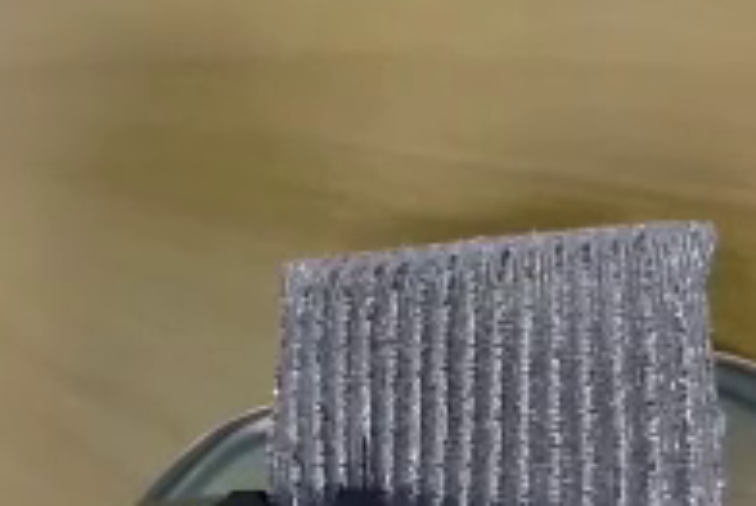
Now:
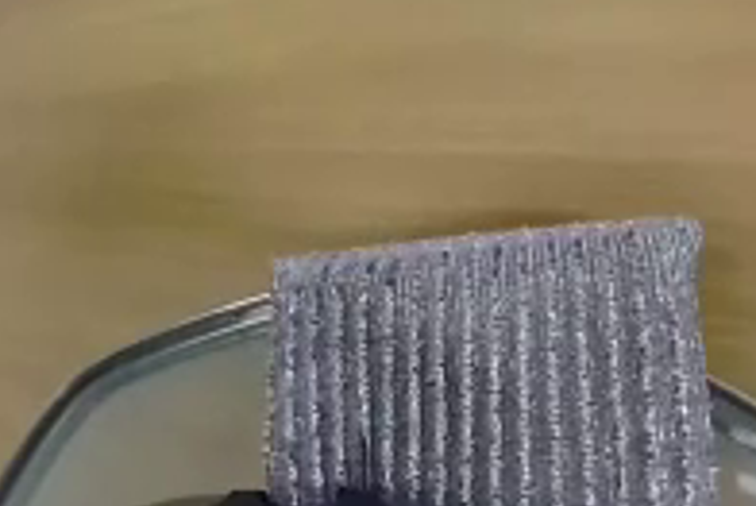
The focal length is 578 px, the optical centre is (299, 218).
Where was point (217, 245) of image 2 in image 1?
hidden
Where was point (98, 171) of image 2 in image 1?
[247, 164]
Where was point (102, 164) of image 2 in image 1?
[253, 155]
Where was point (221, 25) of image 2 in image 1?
out of view
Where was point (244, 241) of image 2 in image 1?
hidden
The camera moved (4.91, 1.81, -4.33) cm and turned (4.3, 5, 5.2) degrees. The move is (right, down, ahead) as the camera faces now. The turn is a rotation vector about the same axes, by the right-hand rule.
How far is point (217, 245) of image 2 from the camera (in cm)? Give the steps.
Same point in image 1: hidden, so can't triangulate
Depth by eye ≈ 19.2 cm
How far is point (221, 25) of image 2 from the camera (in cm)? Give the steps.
Same point in image 1: out of view, so can't triangulate
Depth by eye ≈ 23.8 cm
